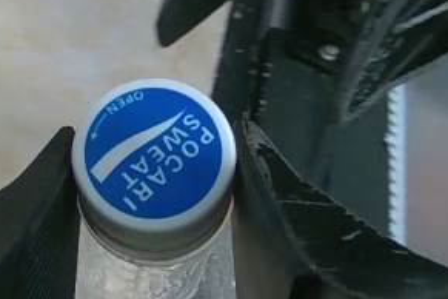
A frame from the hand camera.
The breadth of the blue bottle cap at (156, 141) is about 1in.
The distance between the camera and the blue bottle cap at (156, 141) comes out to 5in.
